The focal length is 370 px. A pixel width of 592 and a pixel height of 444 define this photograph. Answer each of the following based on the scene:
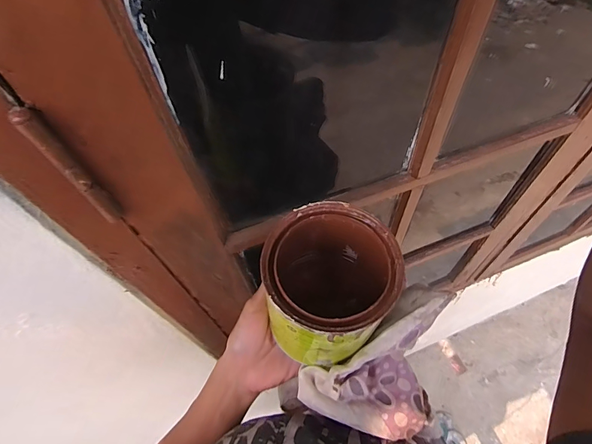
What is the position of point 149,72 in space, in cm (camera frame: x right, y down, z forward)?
(-8.7, -9.0, 23.0)

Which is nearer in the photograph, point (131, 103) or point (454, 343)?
point (131, 103)

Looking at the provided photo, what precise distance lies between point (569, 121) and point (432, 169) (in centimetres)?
21.6

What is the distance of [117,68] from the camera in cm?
21.1

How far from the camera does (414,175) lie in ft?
1.411

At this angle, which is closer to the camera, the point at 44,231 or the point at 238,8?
the point at 44,231

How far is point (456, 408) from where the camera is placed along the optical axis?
1711mm

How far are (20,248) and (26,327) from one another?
0.461 ft

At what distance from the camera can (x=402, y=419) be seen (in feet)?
1.062

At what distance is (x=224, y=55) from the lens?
48.0cm

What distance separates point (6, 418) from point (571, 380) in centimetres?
66.5

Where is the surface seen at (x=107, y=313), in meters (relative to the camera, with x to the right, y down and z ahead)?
(-0.208, 0.102, 0.431)

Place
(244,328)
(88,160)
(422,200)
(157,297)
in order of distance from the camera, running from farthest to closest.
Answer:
(422,200), (157,297), (244,328), (88,160)

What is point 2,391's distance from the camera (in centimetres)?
48.5

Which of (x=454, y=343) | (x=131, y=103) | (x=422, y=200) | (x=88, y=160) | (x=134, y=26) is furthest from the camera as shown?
(x=422, y=200)

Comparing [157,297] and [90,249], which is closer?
[90,249]

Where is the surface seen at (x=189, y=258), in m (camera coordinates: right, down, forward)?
(-0.112, 0.039, 0.404)

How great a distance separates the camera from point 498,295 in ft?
5.784

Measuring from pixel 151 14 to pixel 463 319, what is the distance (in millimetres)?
1976

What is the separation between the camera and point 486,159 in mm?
2154

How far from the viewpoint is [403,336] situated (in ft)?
1.029

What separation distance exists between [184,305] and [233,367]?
165 millimetres

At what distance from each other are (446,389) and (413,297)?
174.9 centimetres
